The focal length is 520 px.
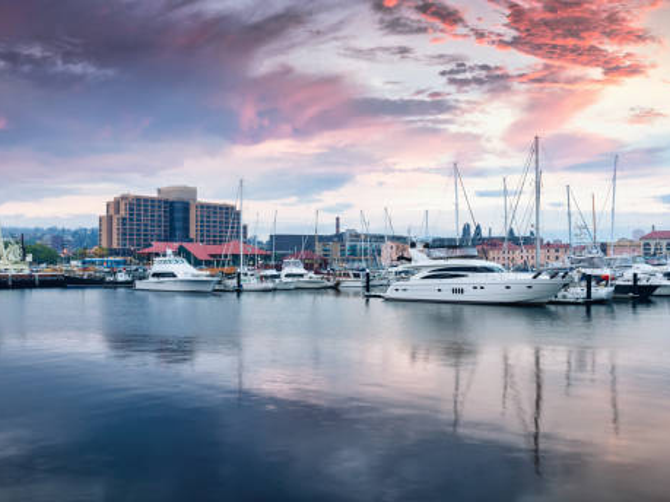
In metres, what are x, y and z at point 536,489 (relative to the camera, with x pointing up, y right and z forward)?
(-4.33, 3.64, 9.64)

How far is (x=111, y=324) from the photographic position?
36017mm

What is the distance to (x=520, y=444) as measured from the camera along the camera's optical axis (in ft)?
39.0

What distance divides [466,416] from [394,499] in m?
5.36

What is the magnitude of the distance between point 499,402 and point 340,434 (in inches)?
219

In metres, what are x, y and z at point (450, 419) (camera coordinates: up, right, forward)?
(-4.40, 2.99, 13.77)

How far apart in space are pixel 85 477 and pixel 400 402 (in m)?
8.71

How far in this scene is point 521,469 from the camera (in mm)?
10482

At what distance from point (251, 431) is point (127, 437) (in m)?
2.92

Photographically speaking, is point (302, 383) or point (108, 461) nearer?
point (108, 461)

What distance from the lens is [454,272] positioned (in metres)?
48.6

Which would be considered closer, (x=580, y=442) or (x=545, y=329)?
(x=580, y=442)

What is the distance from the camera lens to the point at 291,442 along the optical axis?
11.9 meters

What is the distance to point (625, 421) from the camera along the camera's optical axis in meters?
13.8

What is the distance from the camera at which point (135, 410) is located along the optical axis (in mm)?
14333

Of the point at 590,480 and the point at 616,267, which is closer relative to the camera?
the point at 590,480

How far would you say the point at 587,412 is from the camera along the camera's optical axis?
14553 mm

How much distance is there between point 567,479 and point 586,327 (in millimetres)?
26137

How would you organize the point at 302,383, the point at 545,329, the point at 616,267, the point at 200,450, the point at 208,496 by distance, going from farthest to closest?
the point at 616,267 → the point at 545,329 → the point at 302,383 → the point at 200,450 → the point at 208,496

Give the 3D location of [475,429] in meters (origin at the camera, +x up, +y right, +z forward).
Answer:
(-4.38, 3.41, 12.93)

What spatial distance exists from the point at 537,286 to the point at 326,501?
3934cm

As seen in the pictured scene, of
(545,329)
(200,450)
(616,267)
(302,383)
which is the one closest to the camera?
(200,450)

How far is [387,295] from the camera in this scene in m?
55.8
